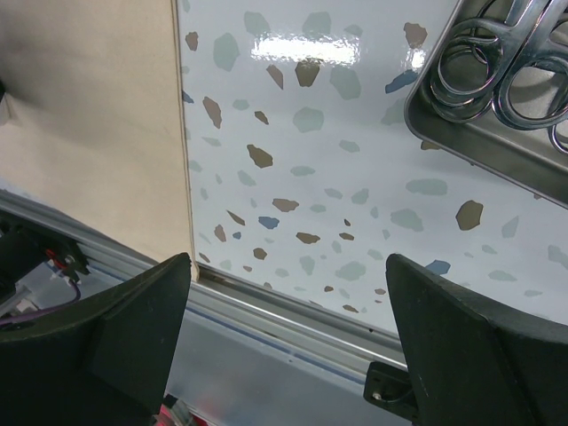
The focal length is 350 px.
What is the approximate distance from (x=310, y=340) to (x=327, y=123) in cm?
23.5

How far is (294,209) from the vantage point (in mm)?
244

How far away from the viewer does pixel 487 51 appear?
0.130 meters

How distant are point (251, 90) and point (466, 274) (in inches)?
6.65

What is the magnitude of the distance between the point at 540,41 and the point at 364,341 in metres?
0.261

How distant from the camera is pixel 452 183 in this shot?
0.179 meters

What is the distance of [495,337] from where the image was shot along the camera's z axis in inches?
2.76

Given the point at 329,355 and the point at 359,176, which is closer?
the point at 359,176

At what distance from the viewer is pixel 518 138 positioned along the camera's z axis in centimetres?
15.0

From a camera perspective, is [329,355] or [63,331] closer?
[63,331]

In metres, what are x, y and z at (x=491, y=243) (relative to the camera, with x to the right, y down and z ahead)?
(0.110, 0.014, 0.191)

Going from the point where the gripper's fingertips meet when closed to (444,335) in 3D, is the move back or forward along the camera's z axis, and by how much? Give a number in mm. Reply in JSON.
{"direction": "back", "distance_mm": 56}

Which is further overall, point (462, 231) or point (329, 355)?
point (329, 355)

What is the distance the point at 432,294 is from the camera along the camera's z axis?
10.0cm

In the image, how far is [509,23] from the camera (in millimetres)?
122

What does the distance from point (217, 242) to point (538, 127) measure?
9.78 inches

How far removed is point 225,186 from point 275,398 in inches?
14.58

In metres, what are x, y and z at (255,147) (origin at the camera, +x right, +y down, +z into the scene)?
(-0.023, -0.045, 0.224)

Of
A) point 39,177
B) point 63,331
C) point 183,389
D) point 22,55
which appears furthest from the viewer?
point 183,389

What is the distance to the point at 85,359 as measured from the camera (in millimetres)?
73

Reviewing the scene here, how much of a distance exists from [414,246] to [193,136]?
165mm

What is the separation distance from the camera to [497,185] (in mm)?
170

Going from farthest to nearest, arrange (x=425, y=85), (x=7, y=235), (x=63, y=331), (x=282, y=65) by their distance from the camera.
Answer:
1. (x=7, y=235)
2. (x=282, y=65)
3. (x=425, y=85)
4. (x=63, y=331)

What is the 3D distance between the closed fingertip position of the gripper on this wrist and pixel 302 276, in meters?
0.144

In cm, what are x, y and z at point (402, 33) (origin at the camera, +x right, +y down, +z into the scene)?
(4.7, -7.9, 14.7)

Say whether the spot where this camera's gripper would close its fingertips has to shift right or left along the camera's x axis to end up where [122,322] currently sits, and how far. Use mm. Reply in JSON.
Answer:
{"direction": "left", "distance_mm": 42}

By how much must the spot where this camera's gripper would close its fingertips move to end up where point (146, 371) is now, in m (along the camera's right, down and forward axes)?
(-0.042, 0.028, -0.046)
